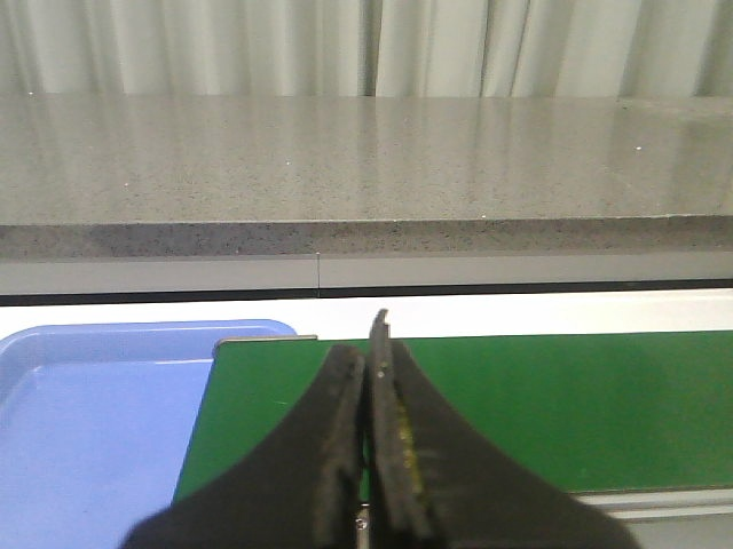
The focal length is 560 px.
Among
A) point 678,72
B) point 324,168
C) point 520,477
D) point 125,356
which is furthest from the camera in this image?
point 678,72

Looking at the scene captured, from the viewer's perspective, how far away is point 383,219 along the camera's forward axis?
0.579 metres

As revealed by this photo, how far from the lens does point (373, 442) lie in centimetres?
9.1

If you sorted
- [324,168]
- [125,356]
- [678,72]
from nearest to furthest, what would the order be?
1. [125,356]
2. [324,168]
3. [678,72]

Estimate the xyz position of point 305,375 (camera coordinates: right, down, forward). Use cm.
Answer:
(-4.3, 8.6, 39.2)

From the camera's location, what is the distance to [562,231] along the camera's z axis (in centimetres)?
59.1

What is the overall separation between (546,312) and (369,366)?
1.761 ft

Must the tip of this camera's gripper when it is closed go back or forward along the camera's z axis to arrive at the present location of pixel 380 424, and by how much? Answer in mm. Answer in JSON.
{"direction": "back", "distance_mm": 25}

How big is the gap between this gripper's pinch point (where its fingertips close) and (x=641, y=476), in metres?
0.274

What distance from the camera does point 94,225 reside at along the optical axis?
54.9 centimetres

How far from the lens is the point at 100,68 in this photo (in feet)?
3.538

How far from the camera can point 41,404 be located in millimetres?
455

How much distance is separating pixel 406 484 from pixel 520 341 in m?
0.387

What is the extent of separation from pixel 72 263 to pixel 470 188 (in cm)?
43.7

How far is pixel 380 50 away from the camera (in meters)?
1.103

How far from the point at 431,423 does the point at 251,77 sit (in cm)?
111.6

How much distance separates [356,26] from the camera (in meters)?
1.075

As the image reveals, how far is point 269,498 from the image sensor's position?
0.060 m

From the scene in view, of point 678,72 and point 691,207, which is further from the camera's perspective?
point 678,72

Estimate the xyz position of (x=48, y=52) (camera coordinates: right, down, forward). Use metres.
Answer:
(-0.581, -0.365, 1.041)

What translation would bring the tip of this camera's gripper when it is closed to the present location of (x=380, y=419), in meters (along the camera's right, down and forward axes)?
(0.003, -0.006, -0.024)

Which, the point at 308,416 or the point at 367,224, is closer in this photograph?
the point at 308,416

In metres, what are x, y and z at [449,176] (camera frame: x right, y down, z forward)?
(0.103, -0.094, 0.706)

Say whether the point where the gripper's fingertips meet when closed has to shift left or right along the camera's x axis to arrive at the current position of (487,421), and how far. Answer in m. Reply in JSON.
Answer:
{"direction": "right", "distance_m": 0.076}

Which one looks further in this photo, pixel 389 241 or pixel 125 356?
pixel 389 241

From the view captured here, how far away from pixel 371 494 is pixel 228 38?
1.109 meters

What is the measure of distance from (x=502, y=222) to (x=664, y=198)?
213 millimetres
